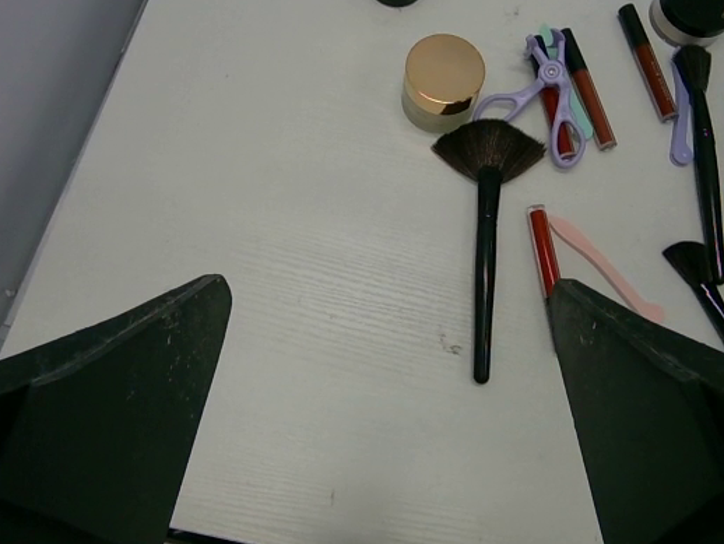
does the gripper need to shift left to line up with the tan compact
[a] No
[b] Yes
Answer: a
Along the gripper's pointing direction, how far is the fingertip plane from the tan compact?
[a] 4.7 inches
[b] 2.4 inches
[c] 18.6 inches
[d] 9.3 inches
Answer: d
